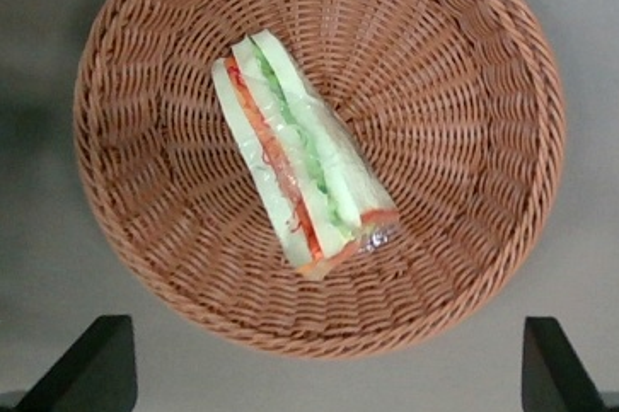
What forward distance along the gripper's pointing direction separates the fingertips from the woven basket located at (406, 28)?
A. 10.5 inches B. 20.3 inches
A
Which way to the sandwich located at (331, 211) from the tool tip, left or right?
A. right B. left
B
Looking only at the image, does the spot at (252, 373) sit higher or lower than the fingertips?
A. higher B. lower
B
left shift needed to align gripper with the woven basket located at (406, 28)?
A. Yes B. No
B
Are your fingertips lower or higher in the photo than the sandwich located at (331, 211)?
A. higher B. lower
B
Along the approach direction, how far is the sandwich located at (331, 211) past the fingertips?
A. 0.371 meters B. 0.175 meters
B
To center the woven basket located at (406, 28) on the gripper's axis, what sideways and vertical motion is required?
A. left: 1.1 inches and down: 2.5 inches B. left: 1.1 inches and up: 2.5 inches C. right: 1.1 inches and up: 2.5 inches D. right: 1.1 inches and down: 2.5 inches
C
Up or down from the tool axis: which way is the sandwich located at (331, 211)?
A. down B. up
A
